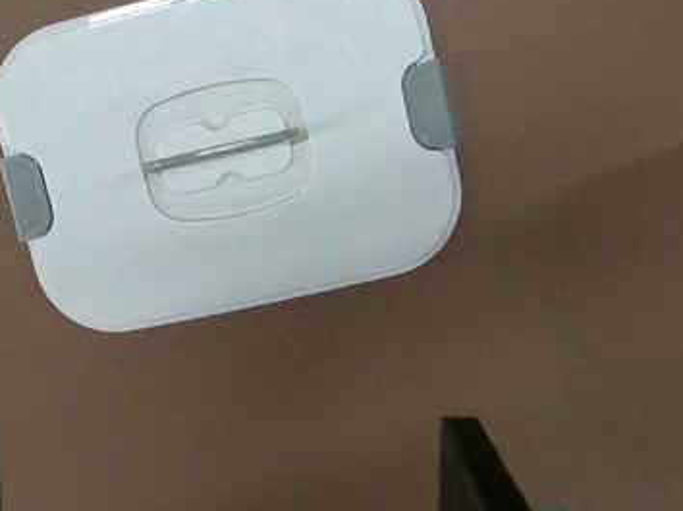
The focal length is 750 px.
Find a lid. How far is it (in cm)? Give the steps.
Position in the image: (234, 143)
Edge pixels: (9, 194), (446, 97)
Size in pixels = √((446 - 9)² + (194 - 97)²) = 448 px
Physical size ≈ 32.7 cm
Distance = focal length × physical size / size in pixels = 750 × 32.7 / 448 = 54.7 cm
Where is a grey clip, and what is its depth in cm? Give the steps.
Position in the image: (20, 170)
Edge pixels: (17, 155), (38, 235)
Size in pixels = √((38 - 17)² + (235 - 155)²) = 83 px
Physical size ≈ 6.2 cm
Distance = focal length × physical size / size in pixels = 750 × 6.2 / 83 = 56.0 cm
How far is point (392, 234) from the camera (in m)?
0.55
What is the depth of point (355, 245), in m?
0.55
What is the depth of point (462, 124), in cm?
54.0
